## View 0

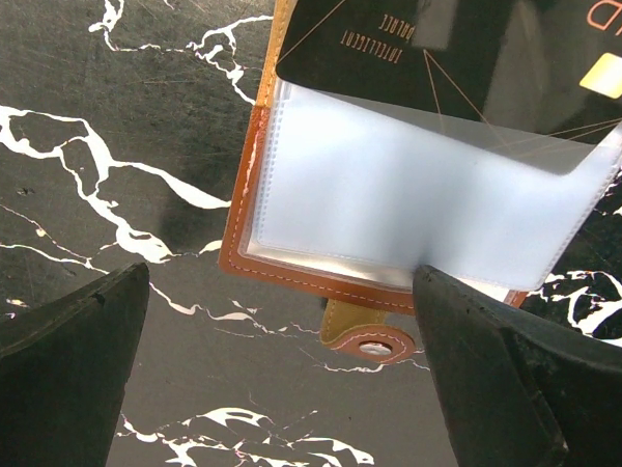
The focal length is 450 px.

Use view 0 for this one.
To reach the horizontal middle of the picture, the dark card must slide left.
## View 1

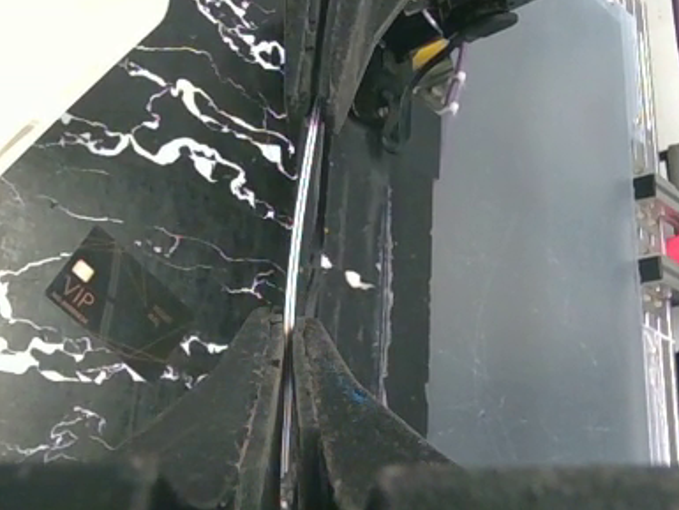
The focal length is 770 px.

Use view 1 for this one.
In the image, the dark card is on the left.
